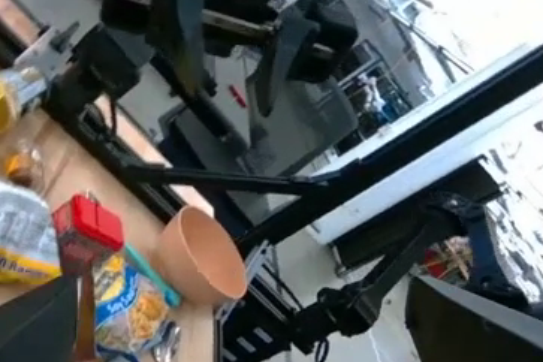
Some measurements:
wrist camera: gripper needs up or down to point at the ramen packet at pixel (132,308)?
down

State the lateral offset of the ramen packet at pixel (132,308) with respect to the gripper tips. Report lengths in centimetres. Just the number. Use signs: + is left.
8.4

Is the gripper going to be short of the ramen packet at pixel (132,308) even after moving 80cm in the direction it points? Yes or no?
No

